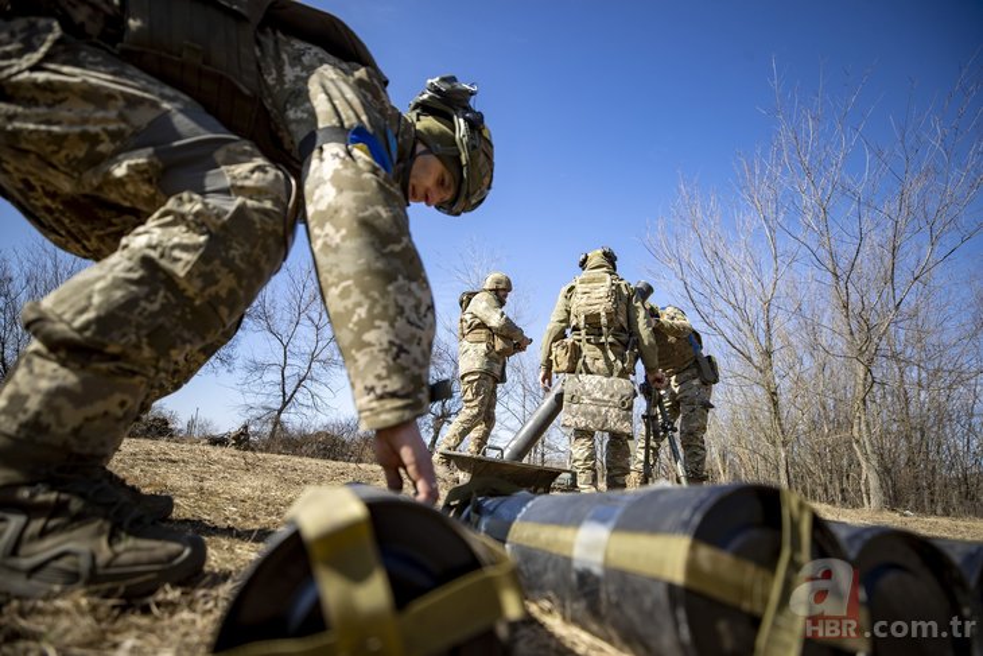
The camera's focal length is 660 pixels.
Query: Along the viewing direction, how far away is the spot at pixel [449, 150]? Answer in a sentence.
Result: The z-distance from the camera to the spot at pixel [449, 150] is 2.02 m.
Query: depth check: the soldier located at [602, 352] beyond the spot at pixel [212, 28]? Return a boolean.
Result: true
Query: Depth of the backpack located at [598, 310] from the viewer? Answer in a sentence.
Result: The distance from the camera to the backpack located at [598, 310] is 4.83 m.
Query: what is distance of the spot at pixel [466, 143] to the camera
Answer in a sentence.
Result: Looking through the camera, the spot at pixel [466, 143] is about 2.03 m away.
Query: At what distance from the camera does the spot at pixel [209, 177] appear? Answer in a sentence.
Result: The photo places the spot at pixel [209, 177] at a depth of 1.57 m.
